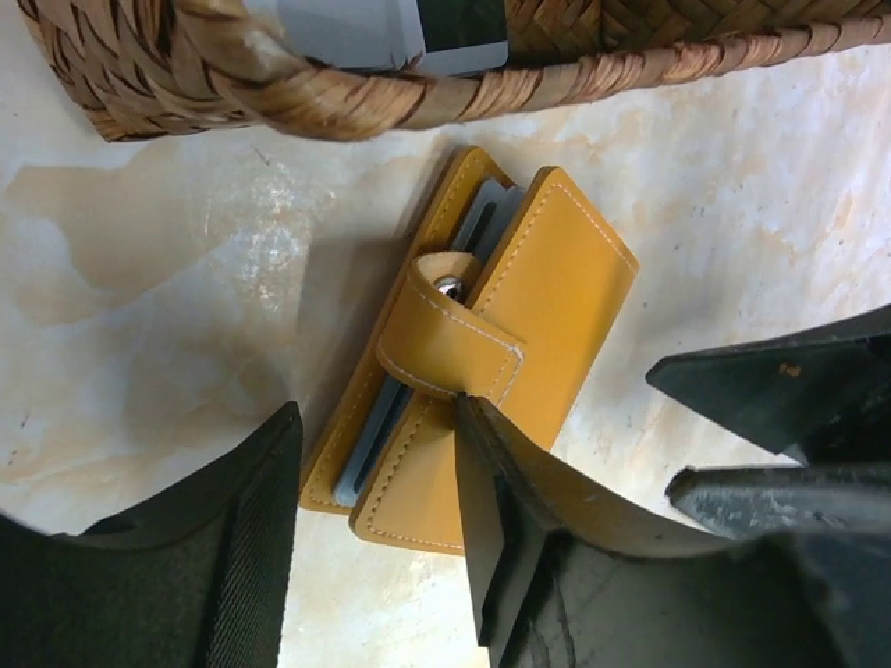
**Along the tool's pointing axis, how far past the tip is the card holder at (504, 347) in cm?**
1.3

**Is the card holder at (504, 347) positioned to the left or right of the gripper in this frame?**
right

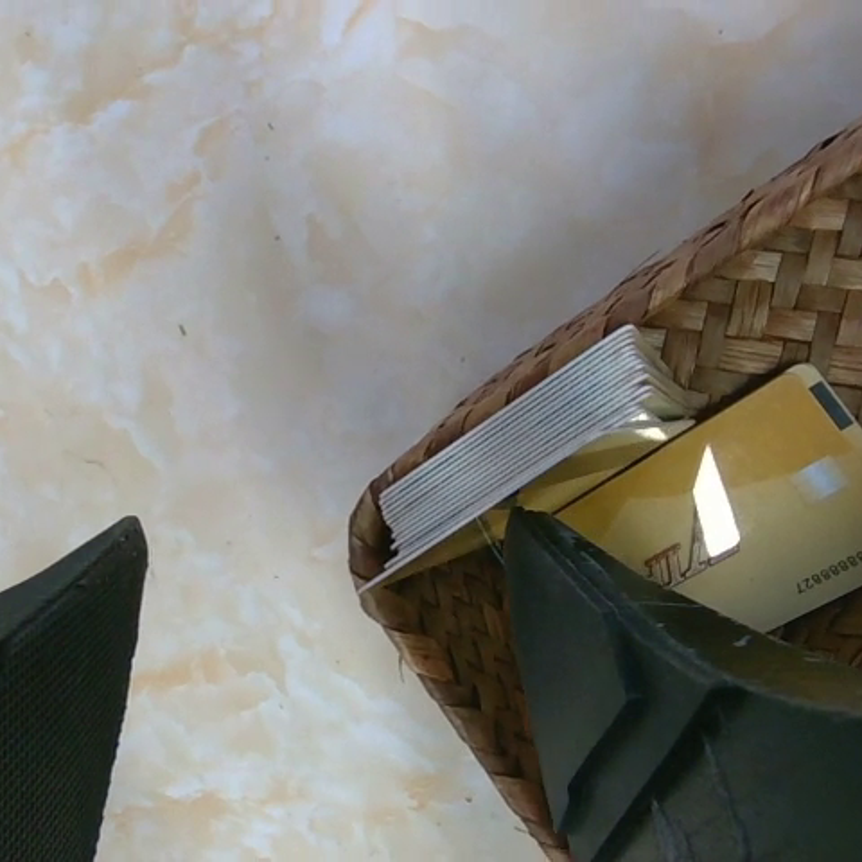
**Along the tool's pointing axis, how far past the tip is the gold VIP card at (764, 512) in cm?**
2.3

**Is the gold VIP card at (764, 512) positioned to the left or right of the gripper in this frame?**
right

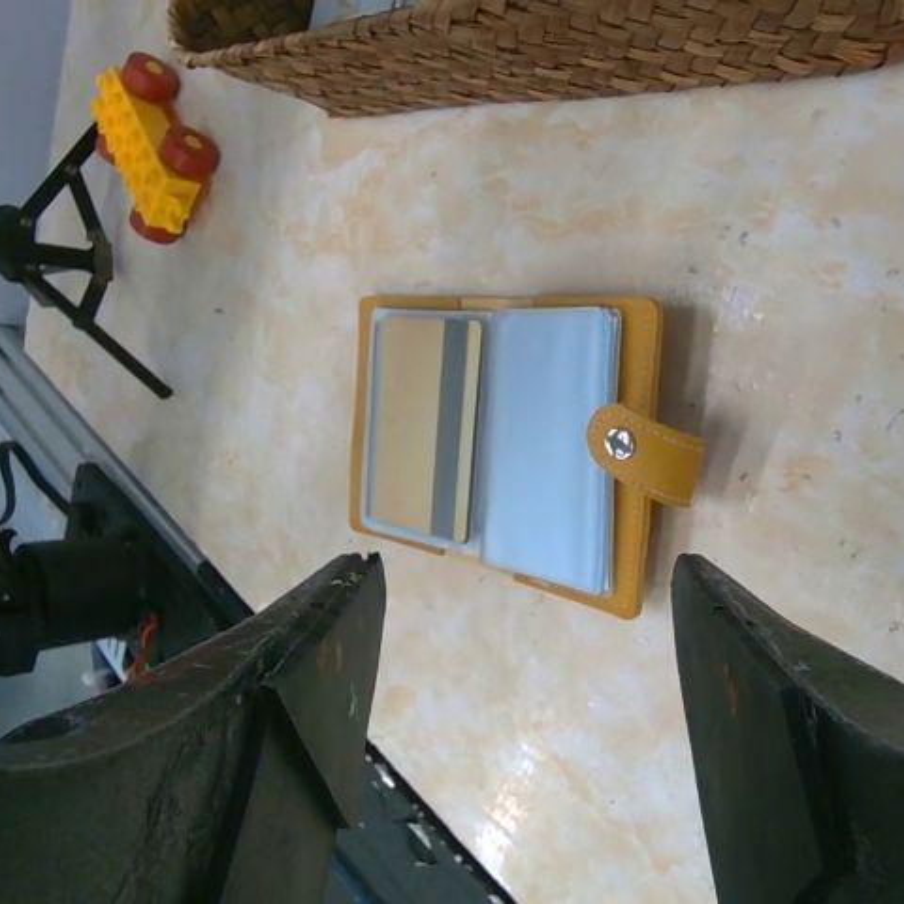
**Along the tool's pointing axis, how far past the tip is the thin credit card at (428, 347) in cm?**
16.1

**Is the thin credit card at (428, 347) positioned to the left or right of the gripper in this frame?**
left

